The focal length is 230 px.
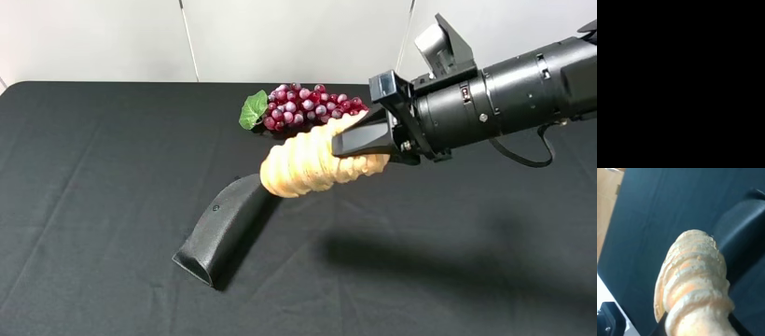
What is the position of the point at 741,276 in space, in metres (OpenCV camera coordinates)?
(0.081, 0.034, 0.303)

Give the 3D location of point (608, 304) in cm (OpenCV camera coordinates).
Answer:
(-16.3, 11.8, 52.3)

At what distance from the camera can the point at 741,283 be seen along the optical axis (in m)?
0.303

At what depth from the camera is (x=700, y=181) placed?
403 millimetres

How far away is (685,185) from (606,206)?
2.590 m

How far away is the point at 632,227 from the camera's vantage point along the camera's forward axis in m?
0.569

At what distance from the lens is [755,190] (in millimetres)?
304

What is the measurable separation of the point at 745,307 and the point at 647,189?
14.63 inches

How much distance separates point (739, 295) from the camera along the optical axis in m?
0.303

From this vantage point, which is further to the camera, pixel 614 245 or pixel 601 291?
pixel 601 291

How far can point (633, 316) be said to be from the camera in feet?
1.657

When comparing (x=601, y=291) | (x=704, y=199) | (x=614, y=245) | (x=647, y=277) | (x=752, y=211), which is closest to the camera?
(x=752, y=211)

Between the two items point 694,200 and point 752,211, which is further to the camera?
point 694,200

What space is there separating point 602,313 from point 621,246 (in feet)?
0.583

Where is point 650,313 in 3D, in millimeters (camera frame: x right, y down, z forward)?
(-61, 123, 457)

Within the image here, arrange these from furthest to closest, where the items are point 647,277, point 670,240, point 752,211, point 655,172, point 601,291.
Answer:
point 601,291, point 655,172, point 647,277, point 670,240, point 752,211

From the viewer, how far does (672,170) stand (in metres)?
0.477

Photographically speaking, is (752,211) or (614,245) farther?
(614,245)

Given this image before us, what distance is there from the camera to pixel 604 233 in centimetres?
274.7

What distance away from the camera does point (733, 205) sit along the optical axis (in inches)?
13.26

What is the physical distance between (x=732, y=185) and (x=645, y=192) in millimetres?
265

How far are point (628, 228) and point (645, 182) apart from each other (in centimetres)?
12.2

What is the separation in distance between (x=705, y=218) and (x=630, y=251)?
0.246 m
